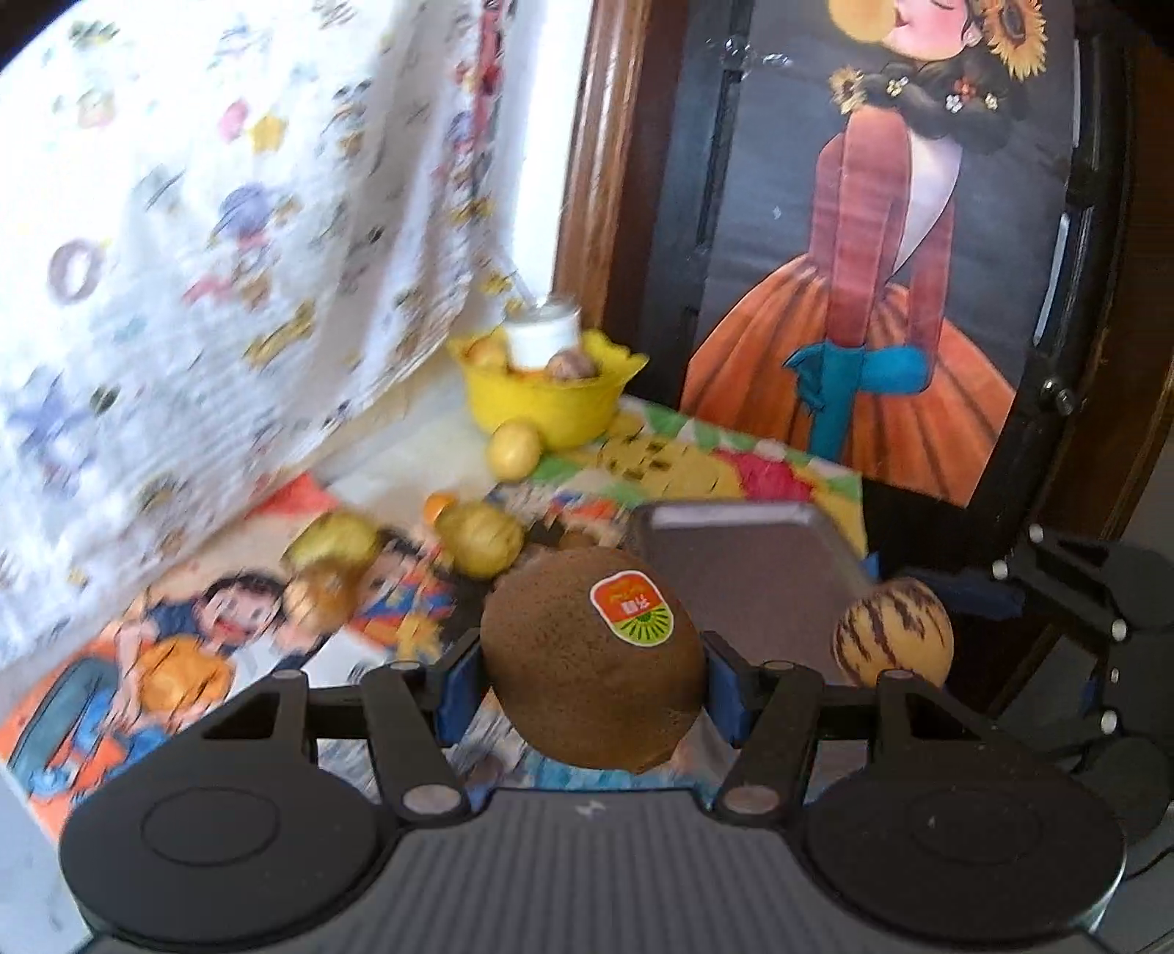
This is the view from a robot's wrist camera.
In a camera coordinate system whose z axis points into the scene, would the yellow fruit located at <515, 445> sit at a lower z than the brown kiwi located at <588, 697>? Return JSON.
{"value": "no"}
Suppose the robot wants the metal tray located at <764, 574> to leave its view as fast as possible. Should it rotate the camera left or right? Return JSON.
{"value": "left"}
